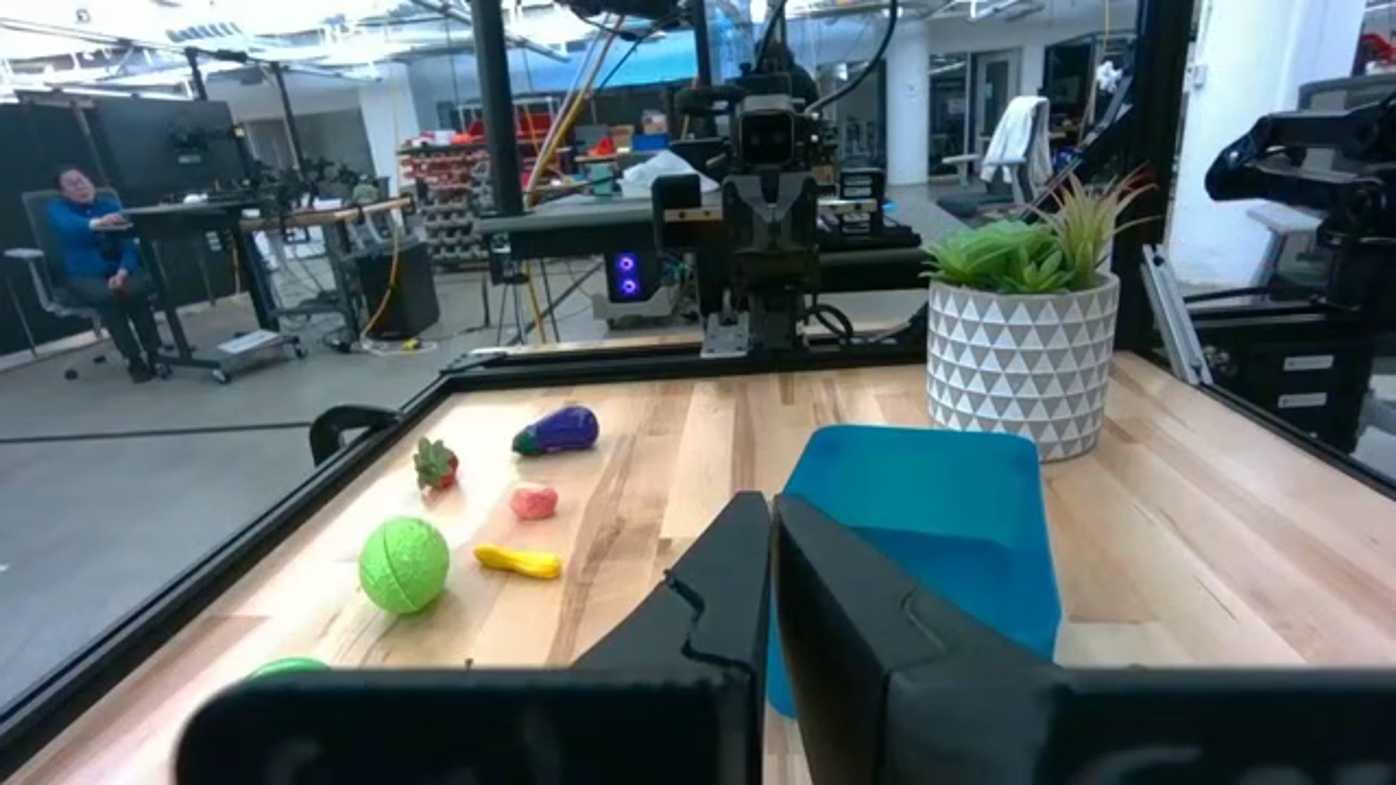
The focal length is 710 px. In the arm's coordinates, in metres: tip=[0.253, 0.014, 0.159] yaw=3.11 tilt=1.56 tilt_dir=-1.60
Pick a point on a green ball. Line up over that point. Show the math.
Green ball: pixel (404, 559)
Going straight down, the gripper lands: below the image
Offset right in the image ≈ -0.193 m
Offset up in the image ≈ 0.240 m
Image right, in the arm's axes = (cos(yaw), sin(yaw)) = (cos(3.11), sin(3.11)) = (-1.000, 0.032)
Image up, in the arm's axes = (-sin(yaw), cos(yaw)) = (-0.032, -1.000)
Move = offset right * image right + offset up * image up = -0.193 * (-1.000, 0.032) + 0.240 * (-0.032, -1.000) = (0.185, -0.246) m
New position = tip + move = (0.253, 0.014) + (0.185, -0.246) = (0.438, -0.232) m
Length of the move = sqrt(0.185^2 + (-0.246)^2) = 0.308 m
Already lined up (within 0.02 m)? 0.308 >= 0.02, so no
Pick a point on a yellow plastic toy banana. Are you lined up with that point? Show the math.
Yellow plastic toy banana: pixel (531, 563)
Going straight down, the gripper lands: below the image
Offset right in the image ≈ -0.139 m
Offset up in the image ≈ 0.287 m
Image right, in the arm's axes = (cos(yaw), sin(yaw)) = (cos(3.11), sin(3.11)) = (-1.000, 0.032)
Image up, in the arm's axes = (-sin(yaw), cos(yaw)) = (-0.032, -1.000)
Move = offset right * image right + offset up * image up = -0.139 * (-1.000, 0.032) + 0.287 * (-0.032, -1.000) = (0.130, -0.291) m
New position = tip + move = (0.253, 0.014) + (0.130, -0.291) = (0.383, -0.277) m
Length of the move = sqrt(0.130^2 + (-0.291)^2) = 0.319 m
Lined up (within 0.02 m)? 0.319 >= 0.02, so no
